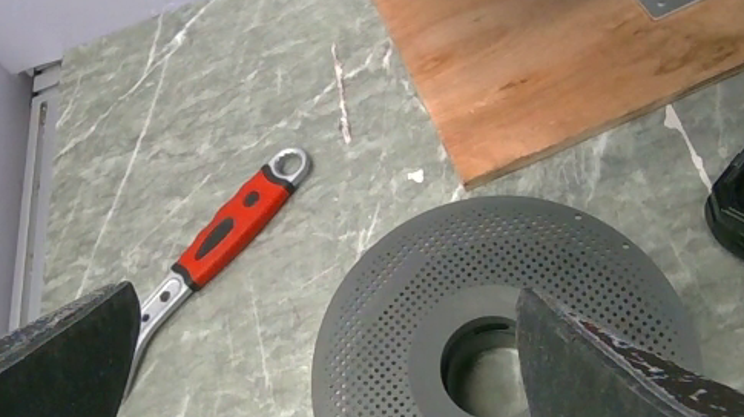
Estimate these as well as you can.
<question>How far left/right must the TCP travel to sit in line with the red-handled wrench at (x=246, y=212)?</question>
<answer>75 mm left</answer>
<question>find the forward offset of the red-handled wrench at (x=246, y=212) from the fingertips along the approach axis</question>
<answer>240 mm</answer>
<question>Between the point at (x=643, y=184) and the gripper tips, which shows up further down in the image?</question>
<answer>the gripper tips</answer>
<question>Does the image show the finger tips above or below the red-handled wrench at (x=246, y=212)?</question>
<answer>below</answer>
